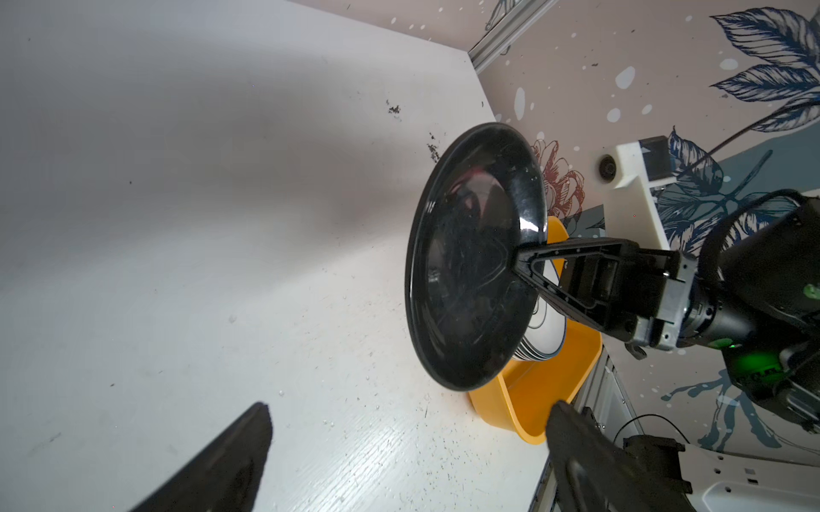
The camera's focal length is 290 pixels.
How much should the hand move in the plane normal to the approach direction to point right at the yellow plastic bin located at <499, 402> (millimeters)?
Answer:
Aligning the claw with the yellow plastic bin located at <499, 402> in the tool frame takes 105 mm to the right and 199 mm down.
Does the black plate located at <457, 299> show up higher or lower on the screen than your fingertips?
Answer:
In the photo, the black plate located at <457, 299> appears higher than the fingertips.
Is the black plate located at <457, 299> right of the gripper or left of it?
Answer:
Relative to the gripper, the black plate located at <457, 299> is on the right.
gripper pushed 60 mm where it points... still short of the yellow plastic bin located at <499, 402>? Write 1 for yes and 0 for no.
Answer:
1
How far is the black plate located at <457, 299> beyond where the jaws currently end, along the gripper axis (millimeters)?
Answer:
Only counting the approach direction, the black plate located at <457, 299> is forward of the fingertip plane by 85 mm.
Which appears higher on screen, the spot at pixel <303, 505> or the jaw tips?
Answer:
The jaw tips are higher in the picture.
